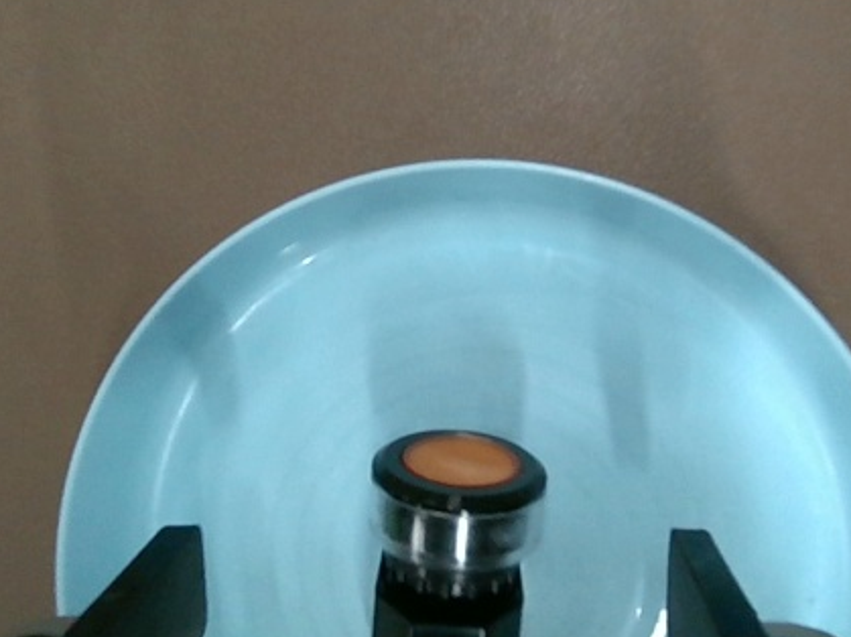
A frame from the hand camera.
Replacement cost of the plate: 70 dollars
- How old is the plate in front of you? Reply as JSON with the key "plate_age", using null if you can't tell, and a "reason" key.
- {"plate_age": null, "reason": "The photo doesn't show how old the plate is."}
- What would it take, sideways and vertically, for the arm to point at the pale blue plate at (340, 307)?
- left by 2.3 centimetres, up by 5.3 centimetres
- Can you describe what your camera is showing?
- A black object with a clear collar and a round orange top stands between two dark gripper fingers, over a light blue plate on a brown surface.
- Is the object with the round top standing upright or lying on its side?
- It is standing upright.
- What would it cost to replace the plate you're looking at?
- 70 dollars
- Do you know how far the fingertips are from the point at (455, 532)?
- 2.5 centimetres
